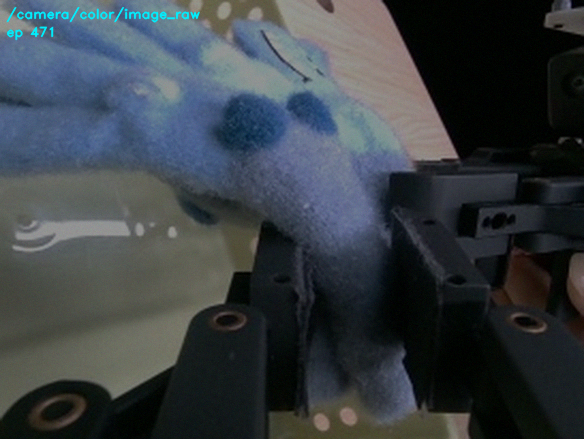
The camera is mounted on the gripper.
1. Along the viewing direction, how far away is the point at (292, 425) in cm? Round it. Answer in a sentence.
I'd say 23 centimetres.
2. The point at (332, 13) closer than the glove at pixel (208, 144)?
Nope
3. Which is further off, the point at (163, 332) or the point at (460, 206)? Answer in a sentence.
The point at (163, 332) is the farther one.
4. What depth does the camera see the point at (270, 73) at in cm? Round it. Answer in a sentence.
It's 11 centimetres away.
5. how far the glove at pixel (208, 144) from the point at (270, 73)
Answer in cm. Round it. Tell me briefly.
Close to 3 centimetres.
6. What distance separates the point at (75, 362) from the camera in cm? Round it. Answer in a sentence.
Its depth is about 17 centimetres.
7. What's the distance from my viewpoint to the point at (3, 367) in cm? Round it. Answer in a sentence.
That's 16 centimetres.
